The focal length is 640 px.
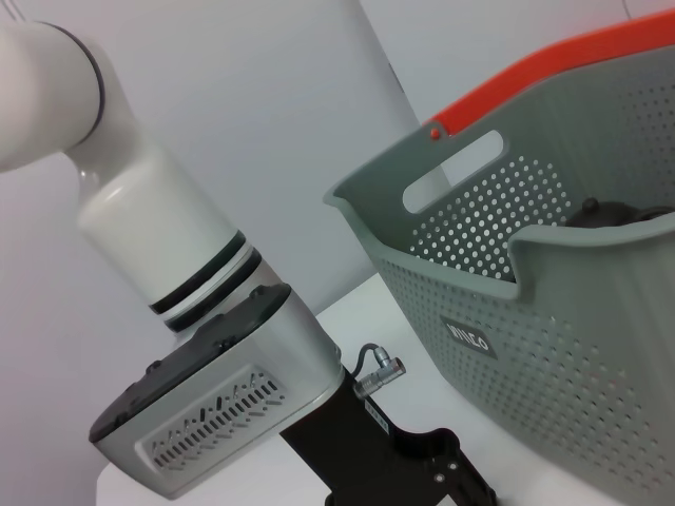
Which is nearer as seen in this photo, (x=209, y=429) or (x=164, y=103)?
(x=209, y=429)

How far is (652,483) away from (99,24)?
0.66 metres

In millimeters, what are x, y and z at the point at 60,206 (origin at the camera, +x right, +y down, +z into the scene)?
(-315, -55, 717)

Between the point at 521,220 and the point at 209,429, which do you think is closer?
the point at 209,429

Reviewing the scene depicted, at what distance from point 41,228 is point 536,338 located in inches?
23.21

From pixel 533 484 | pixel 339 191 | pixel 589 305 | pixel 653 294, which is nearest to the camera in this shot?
pixel 653 294

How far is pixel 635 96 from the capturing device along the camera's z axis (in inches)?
19.79

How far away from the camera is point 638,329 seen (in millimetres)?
252

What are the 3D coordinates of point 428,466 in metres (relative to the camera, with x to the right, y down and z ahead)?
(0.045, 0.113, 0.345)

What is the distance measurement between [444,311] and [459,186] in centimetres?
19.2

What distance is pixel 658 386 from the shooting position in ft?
0.87

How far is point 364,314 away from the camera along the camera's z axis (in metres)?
0.75

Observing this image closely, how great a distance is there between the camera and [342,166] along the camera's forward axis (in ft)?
2.65

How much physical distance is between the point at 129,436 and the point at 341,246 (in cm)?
55.8

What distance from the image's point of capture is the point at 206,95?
73.6cm

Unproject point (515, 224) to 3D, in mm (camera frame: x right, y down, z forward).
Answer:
(158, -29, 591)

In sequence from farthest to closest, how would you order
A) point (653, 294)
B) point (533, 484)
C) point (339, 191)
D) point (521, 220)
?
point (521, 220)
point (339, 191)
point (533, 484)
point (653, 294)

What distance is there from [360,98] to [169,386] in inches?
22.90

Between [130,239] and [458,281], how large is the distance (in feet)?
0.56

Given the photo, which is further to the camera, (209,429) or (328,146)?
(328,146)

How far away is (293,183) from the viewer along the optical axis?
31.21 inches

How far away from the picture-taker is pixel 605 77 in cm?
51.6

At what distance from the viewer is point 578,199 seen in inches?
23.49
